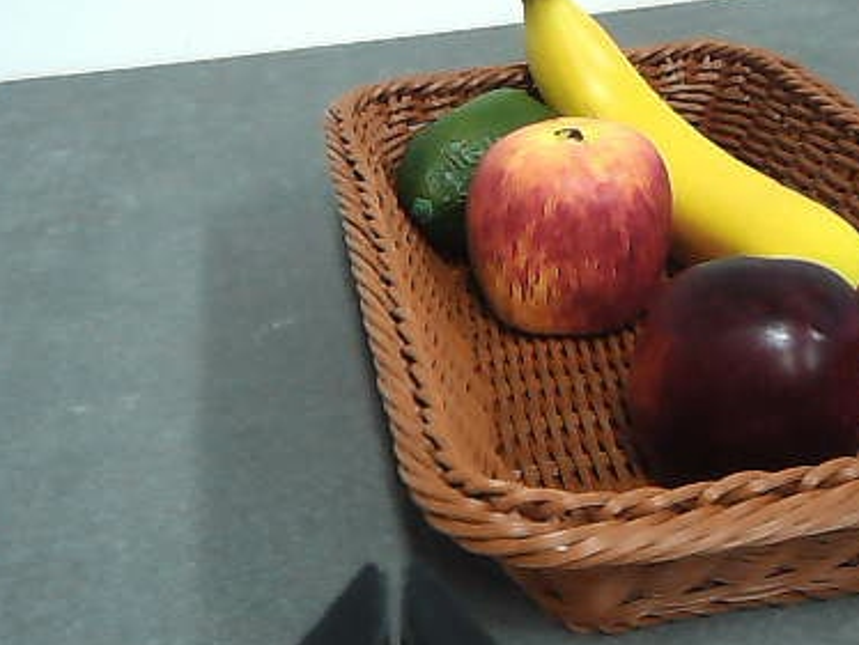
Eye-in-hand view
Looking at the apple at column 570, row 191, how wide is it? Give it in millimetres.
The apple at column 570, row 191: about 66 millimetres.
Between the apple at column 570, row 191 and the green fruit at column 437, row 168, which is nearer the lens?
The closer one is the apple.
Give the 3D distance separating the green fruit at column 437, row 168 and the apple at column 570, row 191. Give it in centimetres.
~7.7 centimetres
